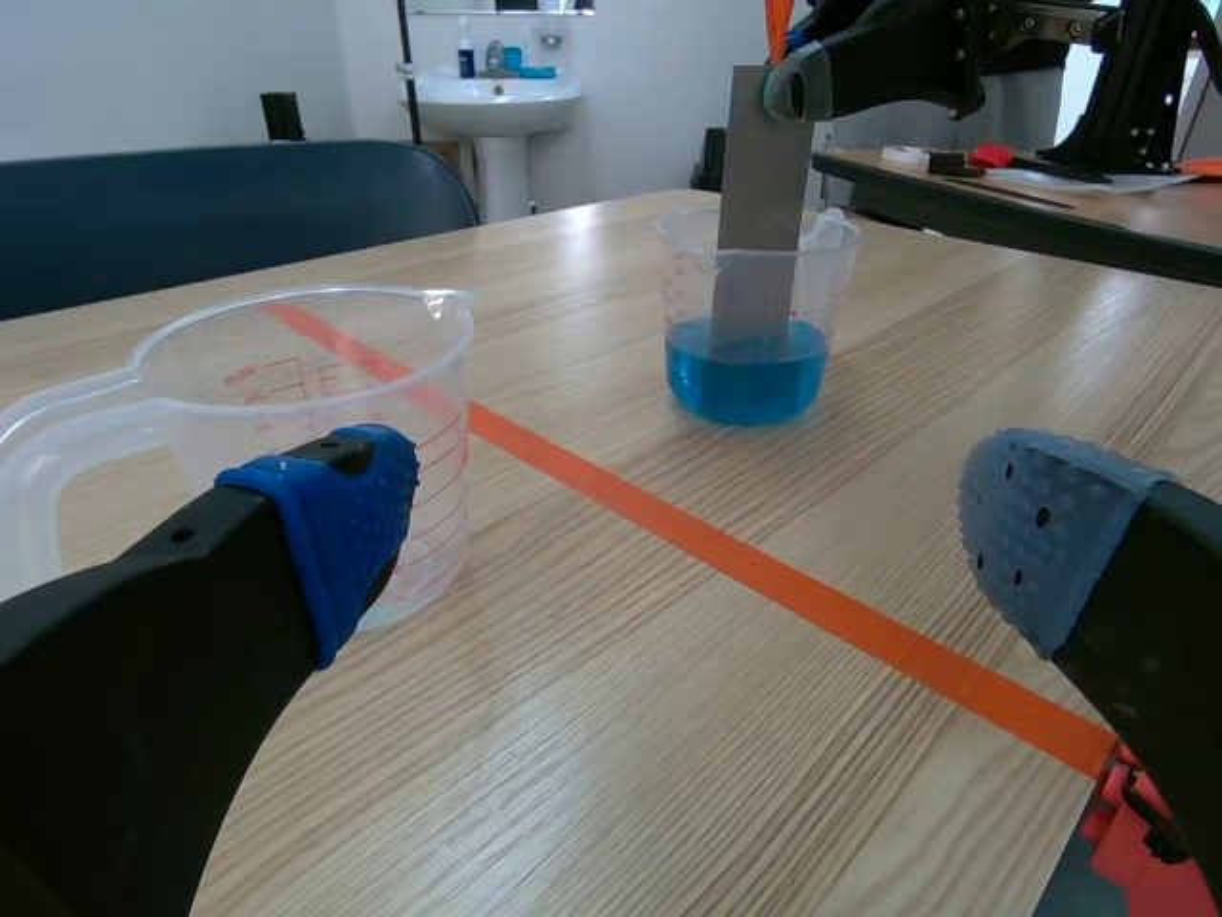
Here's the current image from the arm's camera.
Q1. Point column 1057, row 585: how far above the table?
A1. 10.7 cm

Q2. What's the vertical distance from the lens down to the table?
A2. 16.4 cm

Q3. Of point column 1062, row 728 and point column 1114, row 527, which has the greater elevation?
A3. Point column 1114, row 527

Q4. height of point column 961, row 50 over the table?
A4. 15.8 cm

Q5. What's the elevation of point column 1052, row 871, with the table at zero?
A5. 0.0 cm

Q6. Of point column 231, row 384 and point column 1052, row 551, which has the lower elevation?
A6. Point column 231, row 384

